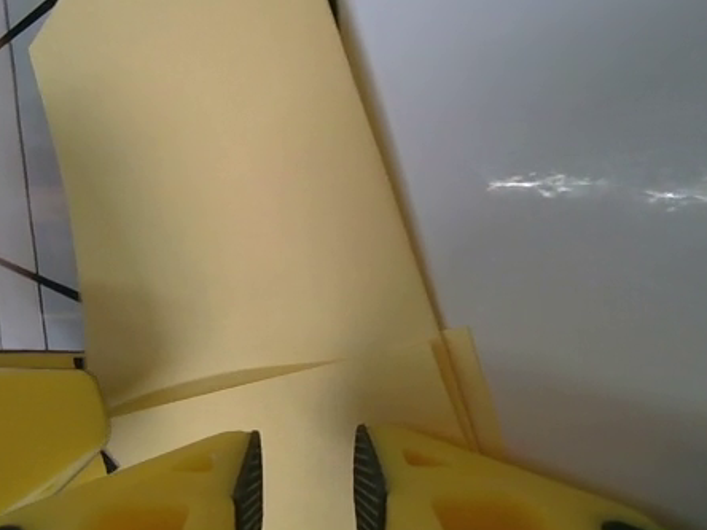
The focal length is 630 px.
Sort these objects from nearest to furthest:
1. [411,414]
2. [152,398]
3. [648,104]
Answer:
[648,104] < [411,414] < [152,398]

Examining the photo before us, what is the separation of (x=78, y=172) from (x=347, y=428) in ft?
0.41

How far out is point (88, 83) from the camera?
6.49 inches

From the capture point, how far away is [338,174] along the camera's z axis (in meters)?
0.10

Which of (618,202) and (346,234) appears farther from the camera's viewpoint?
(346,234)

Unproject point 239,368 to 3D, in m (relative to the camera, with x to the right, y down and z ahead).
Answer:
(-0.023, 0.021, 0.126)

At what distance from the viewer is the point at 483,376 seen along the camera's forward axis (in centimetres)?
8.7

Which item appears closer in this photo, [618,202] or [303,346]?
[618,202]

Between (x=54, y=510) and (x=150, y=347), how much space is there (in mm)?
86

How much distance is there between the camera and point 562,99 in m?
0.07

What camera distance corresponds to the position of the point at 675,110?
0.207 feet

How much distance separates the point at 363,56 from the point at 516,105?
27 millimetres

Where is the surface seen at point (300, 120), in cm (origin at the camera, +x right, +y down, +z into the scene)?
(-0.9, -2.4, 10.2)

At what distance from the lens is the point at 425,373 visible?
0.09 metres

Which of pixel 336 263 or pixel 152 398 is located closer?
pixel 336 263

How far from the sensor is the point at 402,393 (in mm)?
95

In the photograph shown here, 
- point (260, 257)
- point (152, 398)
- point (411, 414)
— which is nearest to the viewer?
point (411, 414)

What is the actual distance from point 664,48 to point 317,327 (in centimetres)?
6.5

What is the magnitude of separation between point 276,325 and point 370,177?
3.7 centimetres

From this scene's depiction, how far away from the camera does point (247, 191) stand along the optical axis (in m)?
0.12

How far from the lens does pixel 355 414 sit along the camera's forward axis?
10.3 cm

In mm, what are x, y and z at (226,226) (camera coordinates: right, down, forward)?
(-26, -8, 126)
